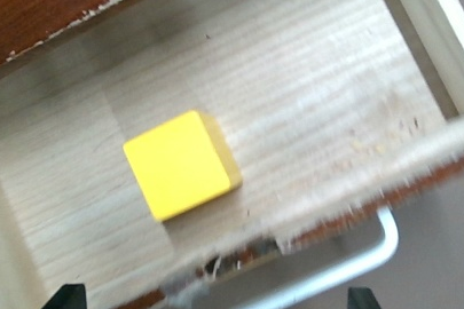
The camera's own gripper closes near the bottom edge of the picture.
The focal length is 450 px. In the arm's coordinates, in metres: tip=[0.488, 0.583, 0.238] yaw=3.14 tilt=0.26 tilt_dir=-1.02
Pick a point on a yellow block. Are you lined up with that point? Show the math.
Yellow block: pixel (181, 163)
Going straight down, the gripper lands at: (248, 262)
Gap right in the picture ~ -0.038 m
Gap up in the picture ~ 0.055 m
Picture right, in the arm's axes = (cos(yaw), sin(yaw)) = (cos(3.14), sin(3.14)) = (-1.000, 0.002)
Picture up, in the arm's axes = (-sin(yaw), cos(yaw)) = (-0.002, -1.000)
Move = gap right * picture right + gap up * picture up = -0.038 * (-1.000, 0.002) + 0.055 * (-0.002, -1.000) = (0.038, -0.055) m
Goal = tip + move = (0.488, 0.583) + (0.038, -0.055) = (0.526, 0.528) m
Distance to move = sqrt(0.038**2 + (-0.055)**2) = 0.067 m
Lined up (within 0.02 m)? 0.067 >= 0.02, so no
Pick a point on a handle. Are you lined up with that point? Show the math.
Handle: pixel (282, 300)
Going straight down, the gripper lands at: (248, 262)
Gap right in the picture ~ 0.015 m
Gap up in the picture ~ -0.026 m
Picture right, in the arm's axes = (cos(yaw), sin(yaw)) = (cos(3.14), sin(3.14)) = (-1.000, 0.002)
Picture up, in the arm's axes = (-sin(yaw), cos(yaw)) = (-0.002, -1.000)
Move = gap right * picture right + gap up * picture up = 0.015 * (-1.000, 0.002) + (-0.026) * (-0.002, -1.000) = (-0.015, 0.026) m
Goal = tip + move = (0.488, 0.583) + (-0.015, 0.026) = (0.473, 0.609) m
Distance to move = sqrt((-0.015)**2 + 0.026**2) = 0.030 m
Lined up (within 0.02 m)? 0.030 >= 0.02, so no
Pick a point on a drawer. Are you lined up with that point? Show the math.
Drawer: pixel (316, 79)
Going straight down, the gripper lands at: (248, 262)
Gap right in the picture ~ 0.040 m
Gap up in the picture ~ 0.109 m
Picture right, in the arm's axes = (cos(yaw), sin(yaw)) = (cos(3.14), sin(3.14)) = (-1.000, 0.002)
Picture up, in the arm's axes = (-sin(yaw), cos(yaw)) = (-0.002, -1.000)
Move = gap right * picture right + gap up * picture up = 0.040 * (-1.000, 0.002) + 0.109 * (-0.002, -1.000) = (-0.040, -0.109) m
Goal = tip + move = (0.488, 0.583) + (-0.040, -0.109) = (0.448, 0.474) m
Distance to move = sqrt((-0.040)**2 + (-0.109)**2) = 0.116 m
Lined up (within 0.02 m)? 0.116 >= 0.02, so no
